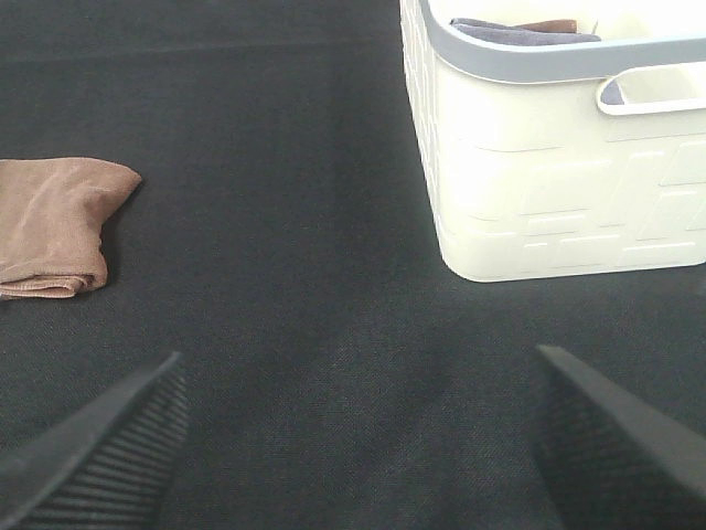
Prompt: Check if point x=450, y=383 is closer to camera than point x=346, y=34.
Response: yes

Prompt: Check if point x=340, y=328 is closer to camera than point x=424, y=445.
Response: no

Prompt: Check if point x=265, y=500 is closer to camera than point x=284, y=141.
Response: yes

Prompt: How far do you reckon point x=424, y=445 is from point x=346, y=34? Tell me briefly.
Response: Around 518 mm.

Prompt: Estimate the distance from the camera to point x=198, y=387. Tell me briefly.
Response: Depth: 393 mm.

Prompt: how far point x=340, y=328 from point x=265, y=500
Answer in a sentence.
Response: They're about 128 mm apart.

